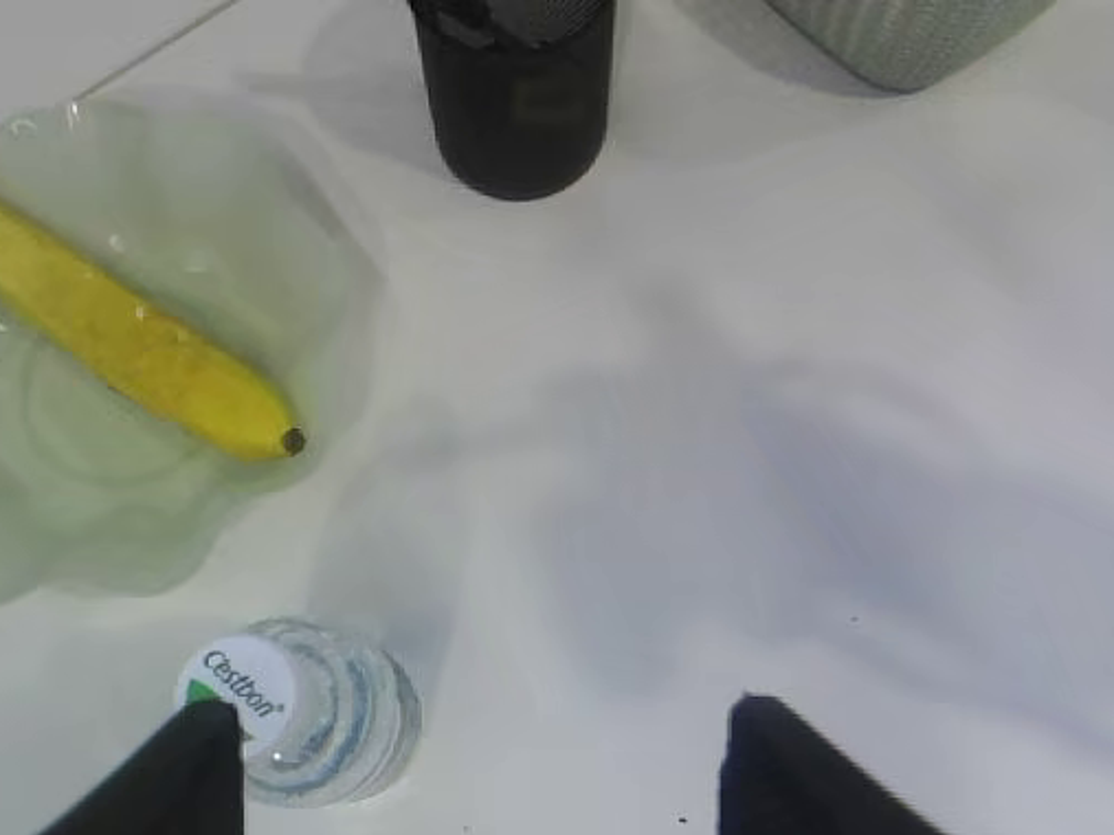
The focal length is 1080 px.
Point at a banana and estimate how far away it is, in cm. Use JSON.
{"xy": [183, 379], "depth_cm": 42.7}
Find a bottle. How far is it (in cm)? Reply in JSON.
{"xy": [330, 708], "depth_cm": 29.2}
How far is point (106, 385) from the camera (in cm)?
47.0
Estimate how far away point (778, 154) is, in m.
0.478
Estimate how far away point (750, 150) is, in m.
0.480
